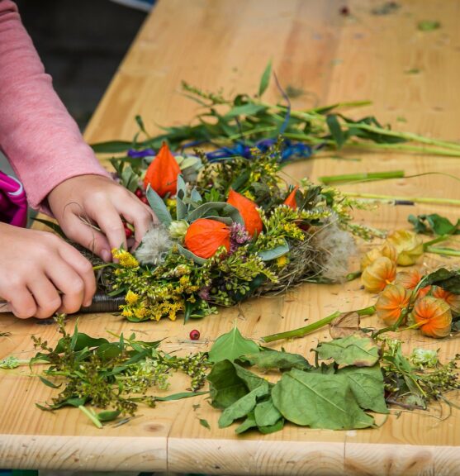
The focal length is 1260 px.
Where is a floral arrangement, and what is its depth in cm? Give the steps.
Pixel: (227, 232)
Edges: (113, 252), (371, 230)
Size in pixels = sqrt((371 - 113)^2 + (252 - 230)^2) = 259 px
True size ≈ 25.9 cm
Depth = focal length * true size / size in pixels = 1260 * 25.9 / 259 = 126.0 cm
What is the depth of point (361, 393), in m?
1.10
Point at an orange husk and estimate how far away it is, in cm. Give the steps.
Pixel: (163, 173)
Edges: (160, 196), (165, 142)
Size in pixels = sqrt((165 - 160)^2 + (196 - 142)^2) = 54 px
True size ≈ 5.9 cm
Depth = focal length * true size / size in pixels = 1260 * 5.9 / 54 = 137.7 cm
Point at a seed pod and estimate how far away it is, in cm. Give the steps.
Pixel: (206, 237)
Edges: (184, 241), (230, 233)
Size in pixels = sqrt((230 - 184)^2 + (241 - 233)^2) = 47 px
True size ≈ 4.5 cm
Depth = focal length * true size / size in pixels = 1260 * 4.5 / 47 = 120.6 cm
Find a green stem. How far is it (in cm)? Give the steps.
Pixel: (314, 326)
Edges: (263, 341), (374, 307)
Size in pixels = sqrt((374 - 263)^2 + (341 - 307)^2) = 116 px
True size ≈ 11.1 cm
Depth = focal length * true size / size in pixels = 1260 * 11.1 / 116 = 120.6 cm
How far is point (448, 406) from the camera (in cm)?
110.7
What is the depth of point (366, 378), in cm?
110.7
